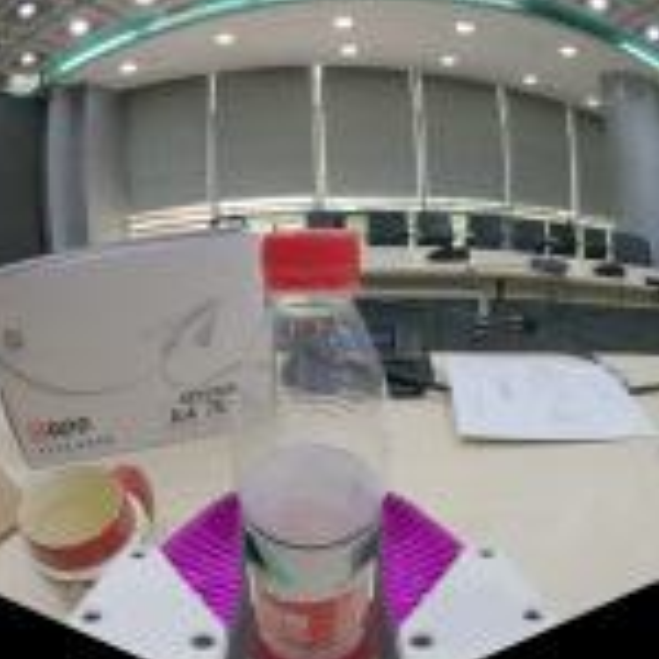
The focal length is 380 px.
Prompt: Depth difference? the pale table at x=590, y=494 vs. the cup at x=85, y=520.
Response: Around 4.5 inches.

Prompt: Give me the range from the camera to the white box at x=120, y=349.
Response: Around 13.2 inches.

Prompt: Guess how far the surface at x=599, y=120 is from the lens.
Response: Around 174.6 inches.

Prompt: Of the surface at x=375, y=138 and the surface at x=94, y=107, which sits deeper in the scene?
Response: The surface at x=375, y=138.

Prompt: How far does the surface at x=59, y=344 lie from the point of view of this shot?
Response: Around 12.0 inches.

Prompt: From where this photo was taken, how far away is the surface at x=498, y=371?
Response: Around 20.6 inches.

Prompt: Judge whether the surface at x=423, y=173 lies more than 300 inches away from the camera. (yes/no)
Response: No.

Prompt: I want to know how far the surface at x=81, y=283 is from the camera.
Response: Around 11.8 inches.

